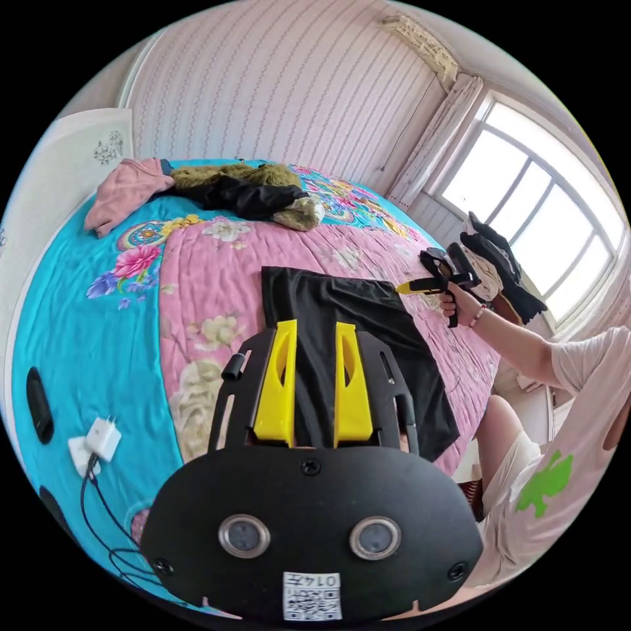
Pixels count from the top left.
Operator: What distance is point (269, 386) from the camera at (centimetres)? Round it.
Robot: Approx. 8 centimetres
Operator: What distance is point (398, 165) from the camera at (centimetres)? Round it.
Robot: Approx. 166 centimetres
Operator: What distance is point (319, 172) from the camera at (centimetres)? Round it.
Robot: Approx. 141 centimetres
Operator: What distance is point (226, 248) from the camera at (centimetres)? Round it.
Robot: Approx. 40 centimetres
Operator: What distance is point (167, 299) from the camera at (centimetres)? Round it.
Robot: Approx. 27 centimetres
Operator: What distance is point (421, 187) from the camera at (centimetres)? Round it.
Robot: Approx. 168 centimetres
